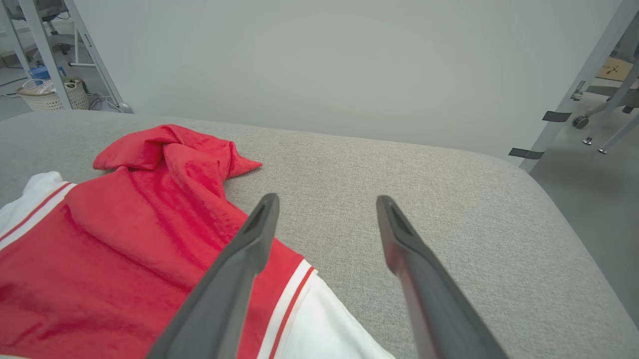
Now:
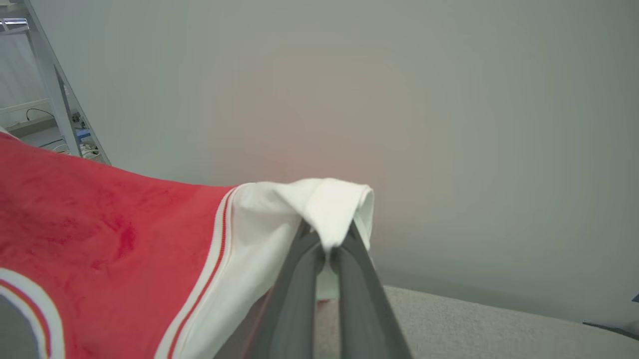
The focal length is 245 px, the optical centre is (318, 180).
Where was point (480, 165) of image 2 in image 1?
[420, 63]
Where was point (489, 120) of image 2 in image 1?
[425, 30]
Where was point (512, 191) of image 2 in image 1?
[440, 82]
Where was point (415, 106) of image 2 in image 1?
[379, 20]
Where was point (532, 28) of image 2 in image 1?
out of view
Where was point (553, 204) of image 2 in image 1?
[464, 90]
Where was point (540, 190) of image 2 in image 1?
[456, 80]
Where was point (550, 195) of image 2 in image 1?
[462, 83]
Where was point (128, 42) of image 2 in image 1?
out of view
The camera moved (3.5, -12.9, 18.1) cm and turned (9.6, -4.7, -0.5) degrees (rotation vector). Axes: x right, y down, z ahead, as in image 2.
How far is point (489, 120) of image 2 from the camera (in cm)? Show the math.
Same point in image 1: (425, 30)
Lens distortion: small
With the camera's turn undone = (425, 30) rotated by (-9.6, 4.7, 0.5) degrees = (441, 78)
Parallax in x = 441 - 489 = -48 px
Pixels from centre = 441 - 318 = 123 px
Depth = (focal length * move right - pixels from centre * move ahead) / parallax = (245 * 3.5 - 123 * 18.1) / (-48) = (857.5 - 2226.3) / (-48) = -1368.8 / (-48) = 28.5 cm
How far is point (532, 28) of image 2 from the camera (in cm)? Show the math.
Same point in image 1: out of view, so can't triangulate
Depth ≈ 22.2 cm
